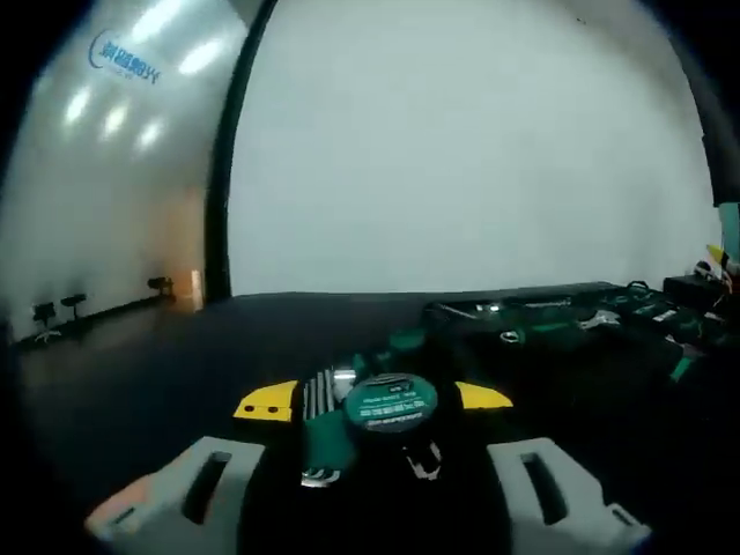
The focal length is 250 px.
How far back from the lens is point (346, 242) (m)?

0.604 meters

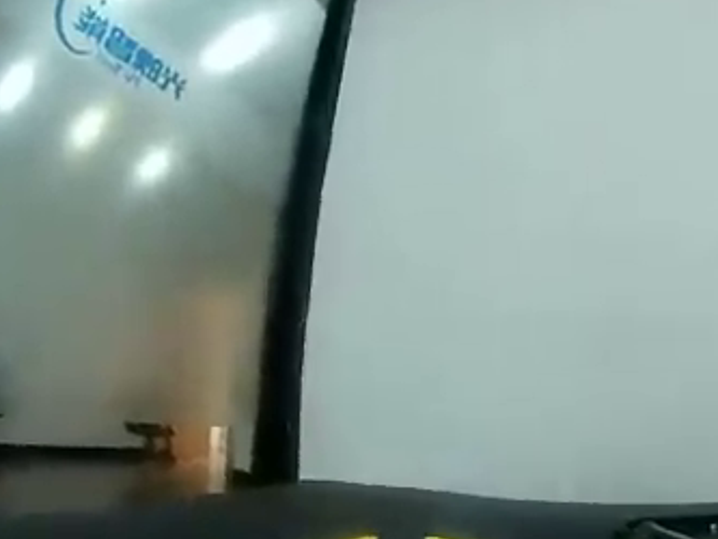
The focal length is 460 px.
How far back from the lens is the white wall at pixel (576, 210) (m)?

0.638 meters

